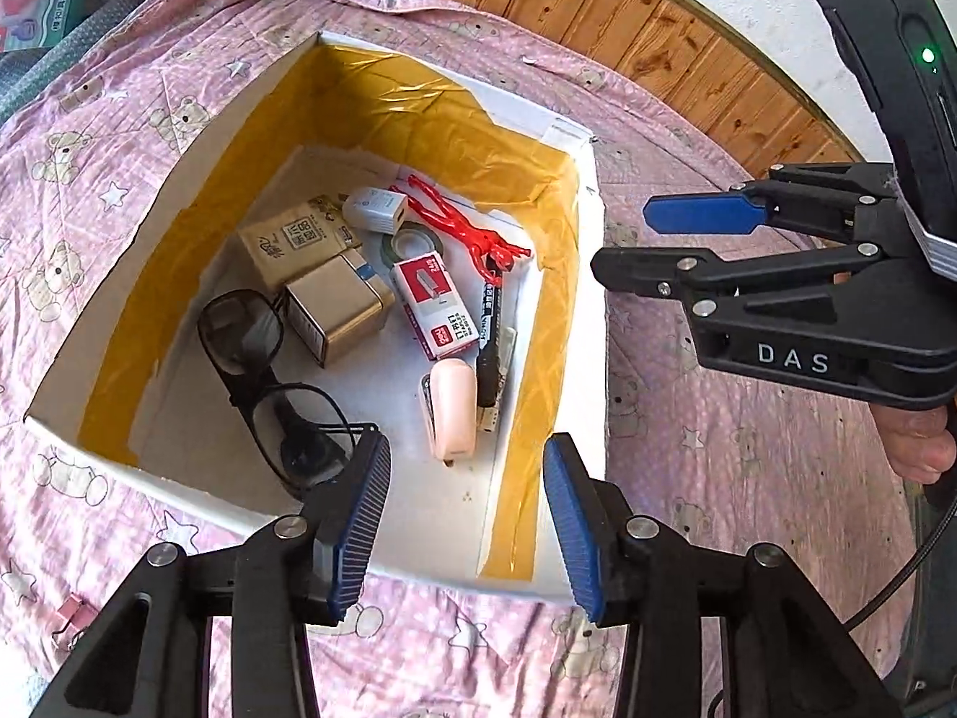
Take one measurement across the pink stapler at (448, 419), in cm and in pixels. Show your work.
True size ~ 6.6 cm
Endpoints: (446, 359), (450, 465)
Size in pixels = sqrt((450 - 446)**2 + (465 - 359)**2) = 106 px
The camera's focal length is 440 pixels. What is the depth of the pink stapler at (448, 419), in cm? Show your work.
Depth = focal length * true size / size in pixels = 440 * 6.6 / 106 = 27.4 cm
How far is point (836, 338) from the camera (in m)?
0.078
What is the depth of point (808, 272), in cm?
10.0
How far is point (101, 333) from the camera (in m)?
0.144
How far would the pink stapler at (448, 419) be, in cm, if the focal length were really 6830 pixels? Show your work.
Depth = focal length * true size / size in pixels = 6830 * 6.6 / 106 = 425.3 cm
